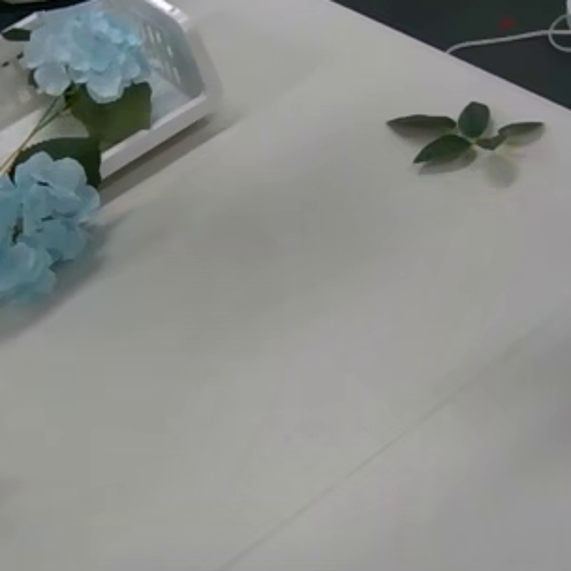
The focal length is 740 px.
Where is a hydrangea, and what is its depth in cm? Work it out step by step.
Pixel: (106, 53)
Edge pixels: (23, 55), (143, 55)
Size in the image = 143 - 23 = 120 px
Physical size ≈ 12.9 cm
Depth = focal length · physical size / size in the image = 740 · 12.9 / 120 = 79.5 cm
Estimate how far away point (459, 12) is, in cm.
222.2
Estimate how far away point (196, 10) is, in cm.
107.9
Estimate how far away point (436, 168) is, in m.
0.70
